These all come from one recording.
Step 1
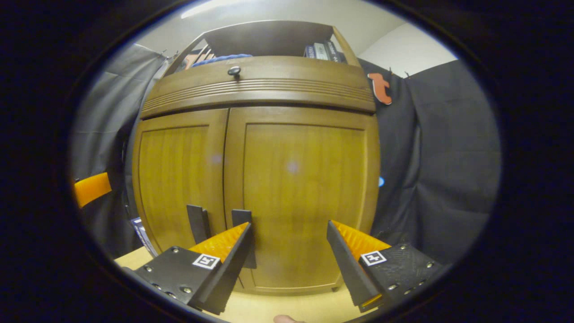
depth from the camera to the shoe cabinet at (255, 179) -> 8.9 inches.
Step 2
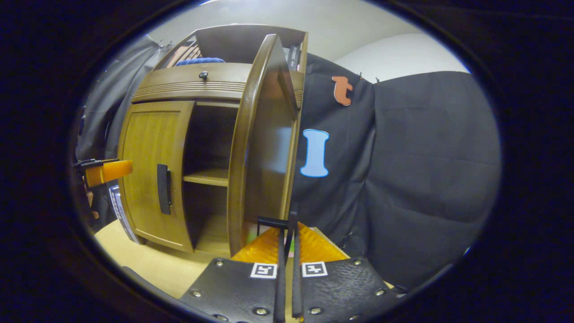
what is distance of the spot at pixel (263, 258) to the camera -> 2.9 inches.
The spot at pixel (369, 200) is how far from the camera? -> 34.9 inches.
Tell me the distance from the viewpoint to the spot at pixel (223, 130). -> 24.2 inches.
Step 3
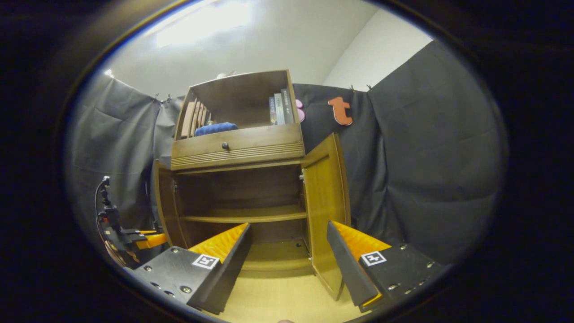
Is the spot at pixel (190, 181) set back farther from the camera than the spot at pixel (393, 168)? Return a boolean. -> False
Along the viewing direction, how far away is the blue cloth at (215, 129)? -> 21.2 inches.
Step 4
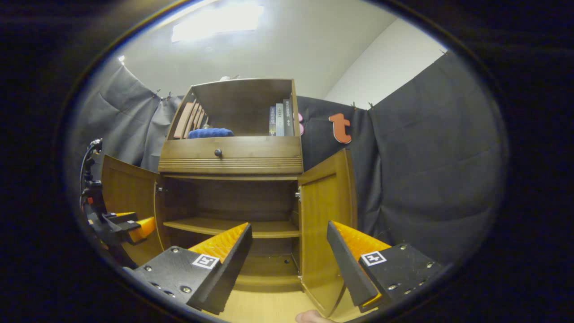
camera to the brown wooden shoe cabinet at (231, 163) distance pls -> 17.7 inches.
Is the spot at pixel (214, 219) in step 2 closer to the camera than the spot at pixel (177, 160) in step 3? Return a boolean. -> False
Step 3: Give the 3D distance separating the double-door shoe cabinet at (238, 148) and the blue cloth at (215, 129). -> 6.3 inches.
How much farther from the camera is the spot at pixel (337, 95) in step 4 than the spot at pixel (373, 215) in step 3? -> 40.9 inches.
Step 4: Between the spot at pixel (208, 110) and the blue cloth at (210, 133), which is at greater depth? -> The spot at pixel (208, 110).
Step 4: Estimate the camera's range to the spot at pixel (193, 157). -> 17.1 inches.
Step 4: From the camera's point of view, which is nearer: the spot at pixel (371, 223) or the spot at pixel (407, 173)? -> The spot at pixel (407, 173).
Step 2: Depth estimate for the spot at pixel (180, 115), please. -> 10.7 inches.
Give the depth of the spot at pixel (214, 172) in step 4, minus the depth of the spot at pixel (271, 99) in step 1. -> 8.2 inches.
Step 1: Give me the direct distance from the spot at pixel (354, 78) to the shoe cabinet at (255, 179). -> 12.3 inches.
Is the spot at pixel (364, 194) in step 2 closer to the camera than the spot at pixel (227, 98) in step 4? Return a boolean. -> False
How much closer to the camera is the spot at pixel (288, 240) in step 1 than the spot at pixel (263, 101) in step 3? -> 26.0 inches.
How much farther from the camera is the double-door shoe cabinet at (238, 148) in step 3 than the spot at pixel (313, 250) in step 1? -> 10.7 inches.
